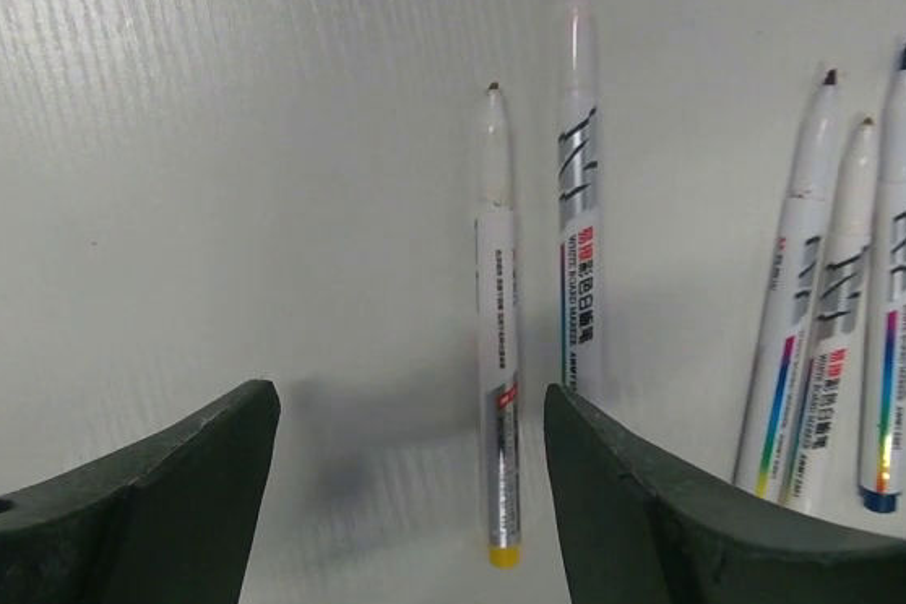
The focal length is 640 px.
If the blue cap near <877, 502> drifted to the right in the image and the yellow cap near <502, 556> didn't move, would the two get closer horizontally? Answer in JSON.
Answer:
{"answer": "no"}
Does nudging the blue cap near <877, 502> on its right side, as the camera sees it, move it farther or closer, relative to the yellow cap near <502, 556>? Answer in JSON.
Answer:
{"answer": "closer"}
